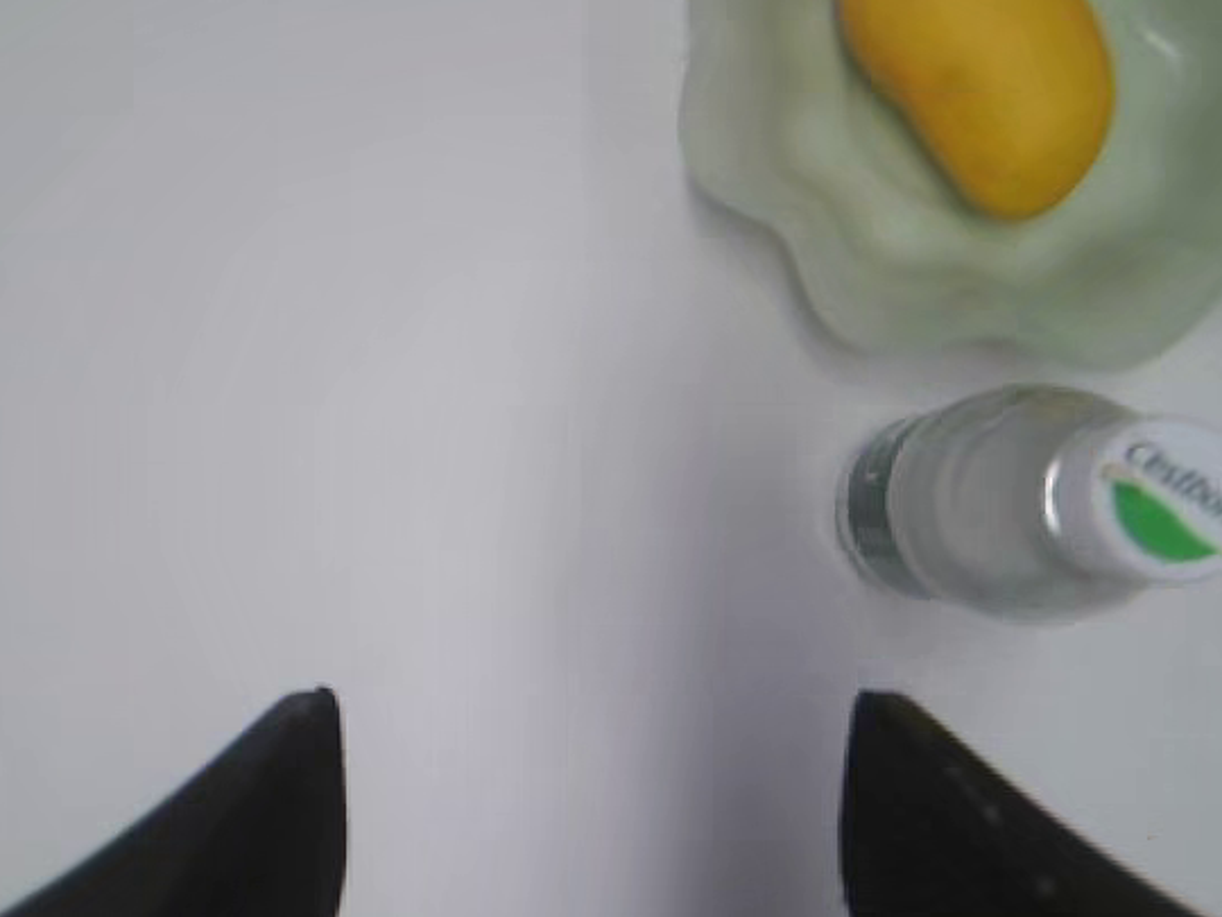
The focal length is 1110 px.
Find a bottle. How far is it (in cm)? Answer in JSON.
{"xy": [1021, 501], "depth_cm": 22.3}
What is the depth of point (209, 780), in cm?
9.8
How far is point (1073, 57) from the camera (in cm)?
31.8
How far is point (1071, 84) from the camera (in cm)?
31.9
